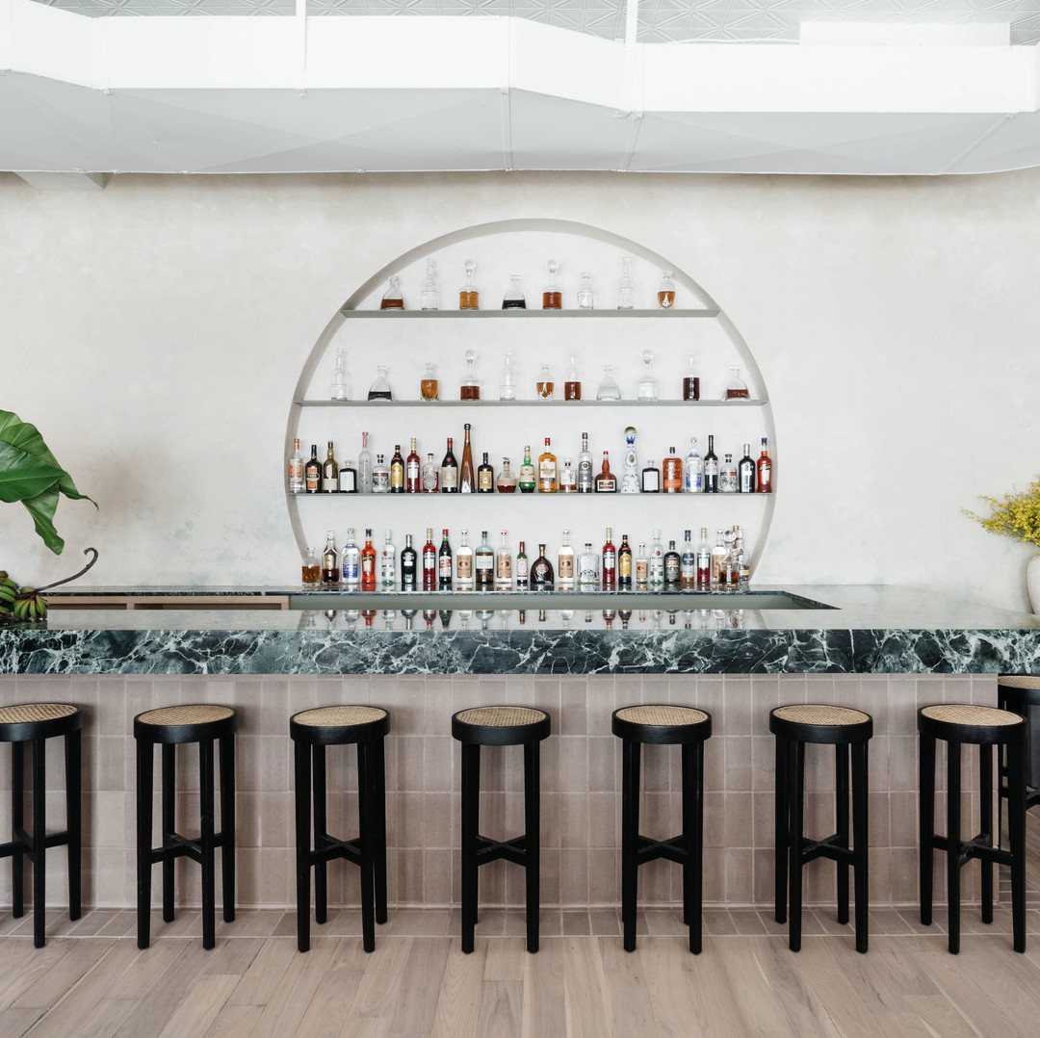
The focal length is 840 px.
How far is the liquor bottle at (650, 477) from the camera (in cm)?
435.5
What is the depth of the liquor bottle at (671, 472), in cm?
434.8
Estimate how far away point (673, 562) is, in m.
4.352
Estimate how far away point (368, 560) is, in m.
4.387
